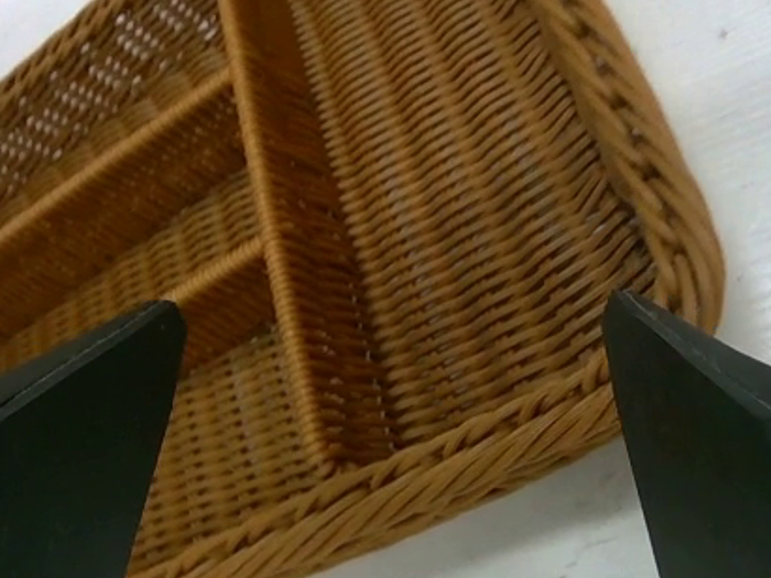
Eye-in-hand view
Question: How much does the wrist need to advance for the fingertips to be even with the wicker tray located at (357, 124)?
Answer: 15.7 centimetres

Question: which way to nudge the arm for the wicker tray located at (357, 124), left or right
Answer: left

